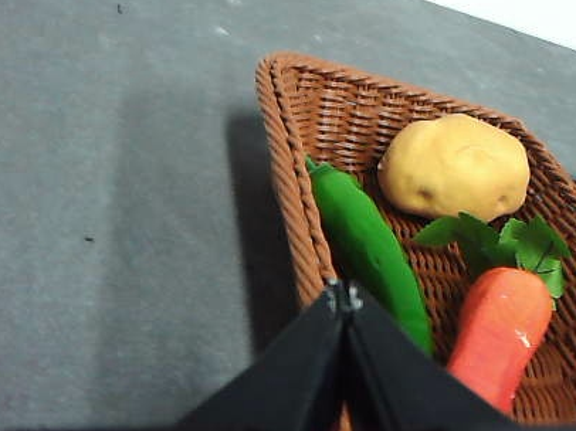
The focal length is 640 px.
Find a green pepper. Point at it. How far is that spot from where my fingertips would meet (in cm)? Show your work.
Where the fingertips would meet: pixel (343, 303), depth ~ 13.3 cm
Green pepper: pixel (366, 247), depth ~ 29.4 cm
Forward = object depth - fingertip depth = 29.4 - 13.3 = 16.1 cm
Right of the fingertips ~ 1.0 cm
Down from the fingertips ~ 0.7 cm
Straight-line distance = sqrt(forward**2 + right**2 + down**2) = sqrt(16.1**2 + 1.0**2 + 0.7**2) = 16.1 cm
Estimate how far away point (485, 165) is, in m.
0.352
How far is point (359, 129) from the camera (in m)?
0.400
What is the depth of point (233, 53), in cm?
49.1
